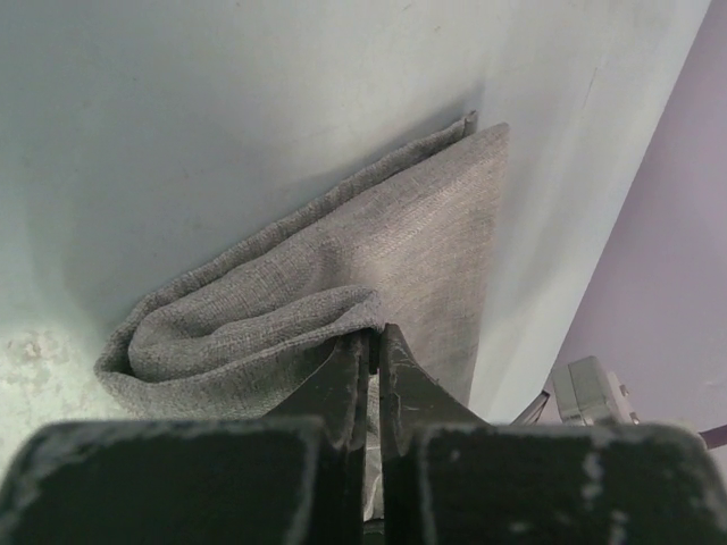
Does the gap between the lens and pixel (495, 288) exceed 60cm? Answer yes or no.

No.

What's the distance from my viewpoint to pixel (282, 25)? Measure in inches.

I'd say 5in.

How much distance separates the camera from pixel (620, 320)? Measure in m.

Roughly 0.59m from the viewpoint.

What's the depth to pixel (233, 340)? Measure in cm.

13cm, roughly.

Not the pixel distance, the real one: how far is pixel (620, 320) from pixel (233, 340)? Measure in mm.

That's roughly 587mm.

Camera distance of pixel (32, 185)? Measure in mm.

Looks like 97mm.

